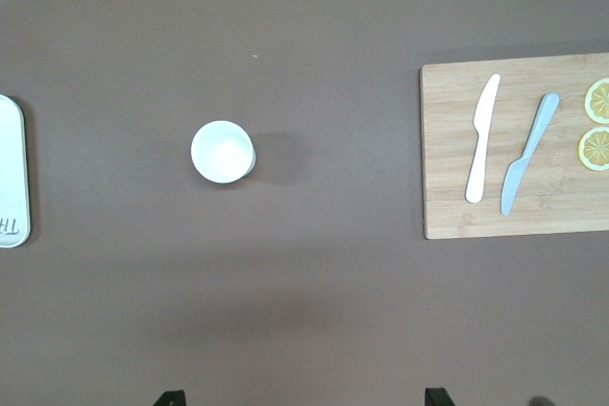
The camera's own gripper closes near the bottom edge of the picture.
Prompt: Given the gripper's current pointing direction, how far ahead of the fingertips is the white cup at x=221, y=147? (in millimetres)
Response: That'd be 393mm.

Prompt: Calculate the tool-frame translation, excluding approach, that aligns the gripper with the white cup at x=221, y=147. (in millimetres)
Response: Move the gripper 132mm to the left and 149mm up.

